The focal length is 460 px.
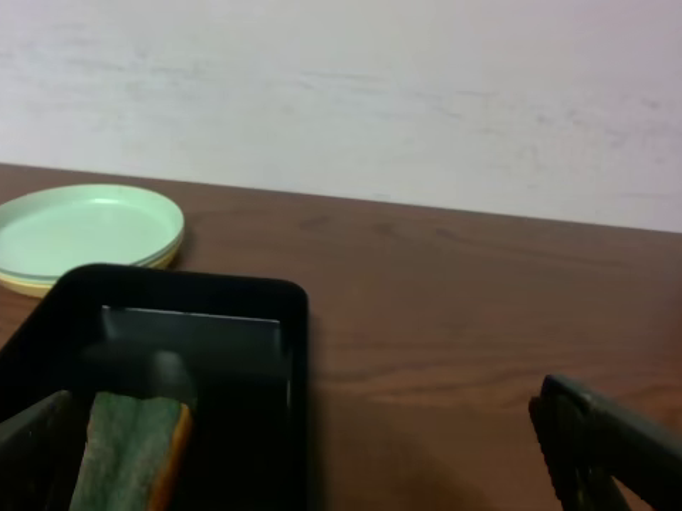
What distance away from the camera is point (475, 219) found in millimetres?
630

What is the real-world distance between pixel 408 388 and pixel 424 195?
13.79 inches

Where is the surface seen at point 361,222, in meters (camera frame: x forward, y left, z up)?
(0.573, -0.024, 0.041)

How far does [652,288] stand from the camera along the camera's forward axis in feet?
1.761

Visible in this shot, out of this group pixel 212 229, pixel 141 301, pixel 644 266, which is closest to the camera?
pixel 141 301

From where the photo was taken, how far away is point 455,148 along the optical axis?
60.5 centimetres

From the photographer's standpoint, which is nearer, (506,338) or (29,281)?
(29,281)

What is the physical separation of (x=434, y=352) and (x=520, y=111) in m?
0.359

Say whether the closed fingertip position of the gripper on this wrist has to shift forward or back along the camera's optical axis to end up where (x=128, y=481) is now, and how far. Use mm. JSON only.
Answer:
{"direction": "forward", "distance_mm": 119}

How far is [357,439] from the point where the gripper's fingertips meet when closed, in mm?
216

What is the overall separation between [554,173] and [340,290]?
36.9 cm

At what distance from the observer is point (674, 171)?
63.8 cm

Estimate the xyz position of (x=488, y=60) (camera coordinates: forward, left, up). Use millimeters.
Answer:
(553, -170, 228)

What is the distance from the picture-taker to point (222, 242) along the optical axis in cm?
47.8

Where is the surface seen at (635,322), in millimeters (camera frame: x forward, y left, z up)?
(469, -281, -65)

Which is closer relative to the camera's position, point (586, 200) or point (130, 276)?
point (130, 276)

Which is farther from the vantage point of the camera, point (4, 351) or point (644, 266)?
point (644, 266)

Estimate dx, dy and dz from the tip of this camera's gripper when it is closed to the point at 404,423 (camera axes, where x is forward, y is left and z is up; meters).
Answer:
(0.218, -0.051, -0.078)

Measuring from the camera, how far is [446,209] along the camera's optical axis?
64.5 cm

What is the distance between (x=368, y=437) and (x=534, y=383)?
150 millimetres

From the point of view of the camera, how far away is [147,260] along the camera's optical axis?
384 mm

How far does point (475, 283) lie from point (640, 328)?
0.499 ft

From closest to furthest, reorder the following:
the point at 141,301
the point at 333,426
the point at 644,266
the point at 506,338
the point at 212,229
1. the point at 333,426
2. the point at 141,301
3. the point at 506,338
4. the point at 212,229
5. the point at 644,266

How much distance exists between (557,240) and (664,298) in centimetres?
12.9

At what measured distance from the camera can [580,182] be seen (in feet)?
2.096

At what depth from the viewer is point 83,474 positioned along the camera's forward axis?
211 mm

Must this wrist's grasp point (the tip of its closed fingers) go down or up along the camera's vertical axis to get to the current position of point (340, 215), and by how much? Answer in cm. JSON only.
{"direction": "up", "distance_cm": 8.5}
